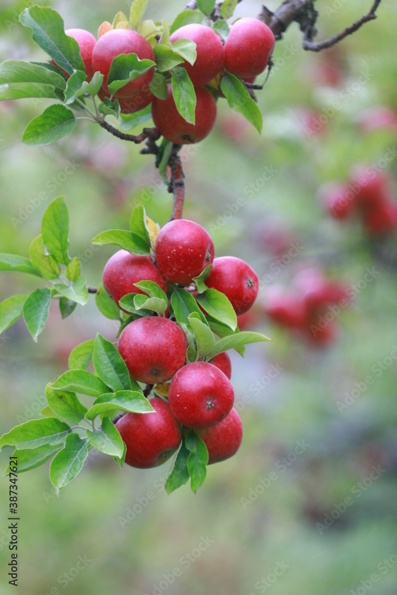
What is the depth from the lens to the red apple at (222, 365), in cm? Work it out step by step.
Edge pixels: (210, 361), (230, 379)
Physical size across the line of sight ≈ 2.6 cm
Size in the image = sqrt((230 - 210)^2 + (379 - 361)^2) = 27 px
Focal length ≈ 2730 px
Depth = focal length * physical size / size in the image = 2730 * 2.6 / 27 = 262.9 cm
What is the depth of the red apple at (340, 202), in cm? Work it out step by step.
Edge pixels: (339, 183), (339, 220)
Physical size across the line of sight ≈ 5.7 cm
Size in the image = 220 - 183 = 37 px
Depth = focal length * physical size / size in the image = 2730 * 5.7 / 37 = 420.6 cm
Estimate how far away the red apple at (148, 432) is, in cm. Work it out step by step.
Edge pixels: (124, 461), (181, 428)
Physical size across the line of sight ≈ 6.3 cm
Size in the image = sqrt((181 - 124)^2 + (461 - 428)^2) = 66 px
Depth = focal length * physical size / size in the image = 2730 * 6.3 / 66 = 260.6 cm
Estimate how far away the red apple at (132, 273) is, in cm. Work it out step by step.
Edge pixels: (103, 286), (158, 269)
Physical size across the line of sight ≈ 5.6 cm
Size in the image = sqrt((158 - 103)^2 + (286 - 269)^2) = 58 px
Depth = focal length * physical size / size in the image = 2730 * 5.6 / 58 = 263.6 cm
